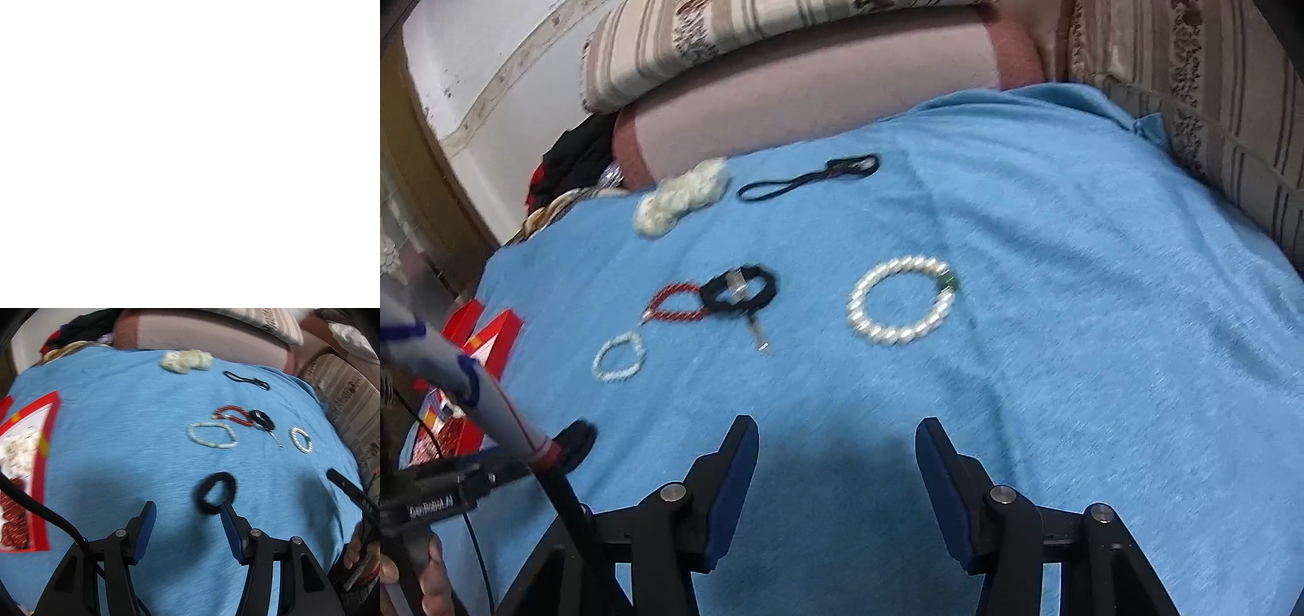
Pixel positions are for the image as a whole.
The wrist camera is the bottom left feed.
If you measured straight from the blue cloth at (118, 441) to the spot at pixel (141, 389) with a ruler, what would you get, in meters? approx. 0.12 meters
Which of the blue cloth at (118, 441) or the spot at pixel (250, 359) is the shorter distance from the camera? the blue cloth at (118, 441)
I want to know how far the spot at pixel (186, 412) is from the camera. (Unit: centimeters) approx. 21 centimeters
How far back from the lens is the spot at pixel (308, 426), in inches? approx. 11 inches
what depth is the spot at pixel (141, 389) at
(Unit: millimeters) approx. 217 millimeters
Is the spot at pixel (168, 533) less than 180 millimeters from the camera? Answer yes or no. yes
